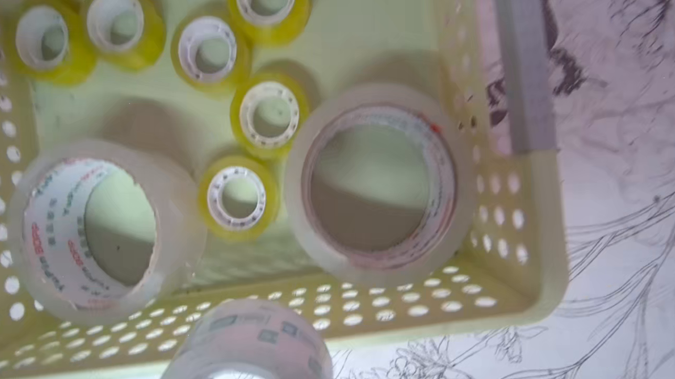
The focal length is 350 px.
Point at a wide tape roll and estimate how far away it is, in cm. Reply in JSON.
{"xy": [61, 271], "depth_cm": 20.7}
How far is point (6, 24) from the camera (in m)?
0.226
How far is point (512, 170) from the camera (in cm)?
15.7
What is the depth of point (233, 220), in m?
0.222
